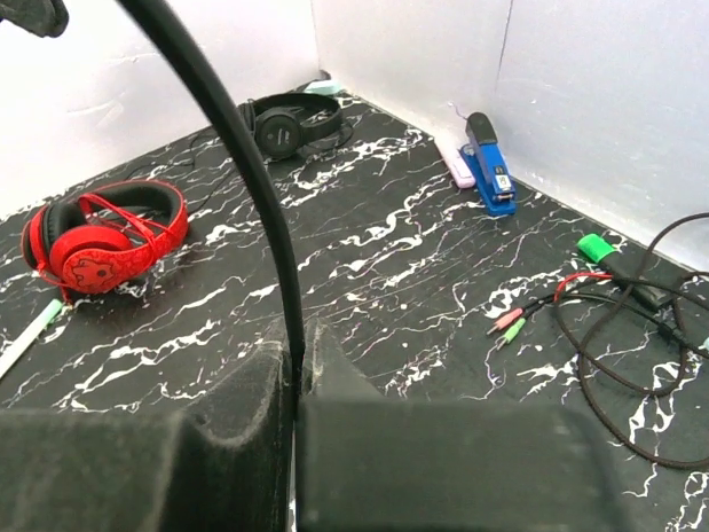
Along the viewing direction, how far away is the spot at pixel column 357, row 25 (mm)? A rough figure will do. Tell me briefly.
Maybe 806 mm.
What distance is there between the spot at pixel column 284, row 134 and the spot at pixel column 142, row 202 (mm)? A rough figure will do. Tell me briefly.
roughly 219 mm
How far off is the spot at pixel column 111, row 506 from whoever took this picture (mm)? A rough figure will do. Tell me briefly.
It's roughly 29 mm from the lens.
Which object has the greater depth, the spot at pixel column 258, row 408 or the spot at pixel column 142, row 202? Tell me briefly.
The spot at pixel column 142, row 202, I'd say.
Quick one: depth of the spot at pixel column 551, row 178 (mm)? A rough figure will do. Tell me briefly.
I'd estimate 646 mm.
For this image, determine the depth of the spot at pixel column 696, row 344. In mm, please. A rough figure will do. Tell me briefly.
Estimated at 473 mm.
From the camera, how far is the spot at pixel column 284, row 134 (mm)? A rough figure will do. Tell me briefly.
I'd say 709 mm.
